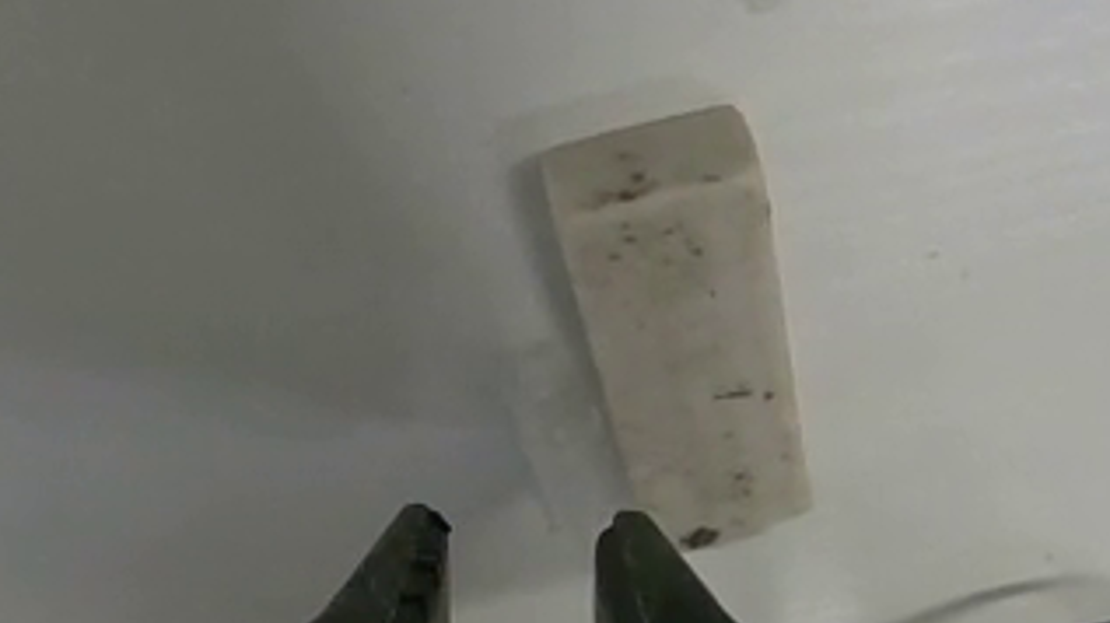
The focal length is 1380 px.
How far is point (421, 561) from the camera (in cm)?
12.4
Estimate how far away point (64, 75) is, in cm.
12.3
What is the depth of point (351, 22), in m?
0.123
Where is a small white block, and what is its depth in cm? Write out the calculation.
Pixel: (656, 204)
Edges: (594, 355), (781, 308)
Span in pixels = √((781 − 594)² + (355 − 308)²) = 193 px
True span ≈ 2.0 cm
Depth = focal length × true span ÷ span in pixels = 1380 × 2.0 ÷ 193 = 14.3 cm
